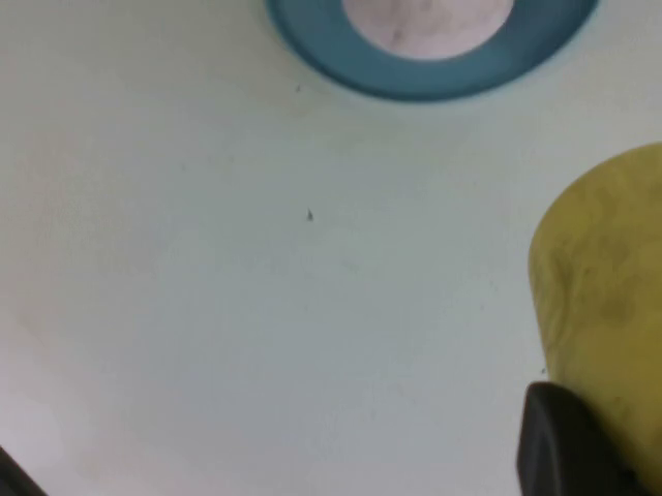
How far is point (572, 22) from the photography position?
1.104ft

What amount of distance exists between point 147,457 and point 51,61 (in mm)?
253

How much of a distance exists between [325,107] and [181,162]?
0.09 metres

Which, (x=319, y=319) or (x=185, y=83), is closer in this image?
(x=319, y=319)

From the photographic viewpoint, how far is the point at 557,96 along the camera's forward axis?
33.0 centimetres

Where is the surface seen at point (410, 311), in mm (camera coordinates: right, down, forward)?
(44, 24, 319)

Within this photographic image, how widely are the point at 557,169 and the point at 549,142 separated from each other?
0.052 ft

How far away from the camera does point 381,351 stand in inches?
12.51

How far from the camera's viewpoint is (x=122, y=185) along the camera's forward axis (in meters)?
0.37

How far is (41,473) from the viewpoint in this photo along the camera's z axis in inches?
13.34

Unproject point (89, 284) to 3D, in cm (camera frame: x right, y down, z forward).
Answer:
(-13.4, 1.1, 35.5)

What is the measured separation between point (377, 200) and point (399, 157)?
27 mm

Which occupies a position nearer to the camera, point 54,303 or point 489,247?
point 489,247

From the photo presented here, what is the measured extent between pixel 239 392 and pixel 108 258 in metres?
0.11

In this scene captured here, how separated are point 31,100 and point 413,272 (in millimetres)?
262

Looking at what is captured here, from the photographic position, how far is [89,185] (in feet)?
1.21

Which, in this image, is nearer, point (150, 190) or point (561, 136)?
point (561, 136)

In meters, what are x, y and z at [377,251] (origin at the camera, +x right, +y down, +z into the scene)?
(0.027, -0.007, 0.329)

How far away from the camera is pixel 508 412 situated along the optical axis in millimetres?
301

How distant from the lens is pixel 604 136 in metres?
0.32

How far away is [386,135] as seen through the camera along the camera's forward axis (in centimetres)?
34.3
